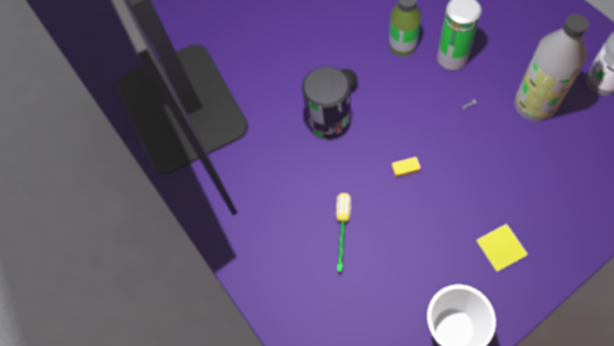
The estimated depth of the screwdriver at pixel (342, 219) from the camera is 34 in.
Looking through the camera, the monitor at pixel (139, 88) is about 39 in away.
From the look of it, point (453, 299) is 30 in from the camera.
The camera sees the cup at pixel (461, 319) at a depth of 31 in.
In camera coordinates, the can at pixel (327, 101) has a depth of 33 in.
Between point (13, 206) and point (532, 8), the one lying at greater depth is point (13, 206).
In this image, the depth of point (579, 276) is roughly 32 in.
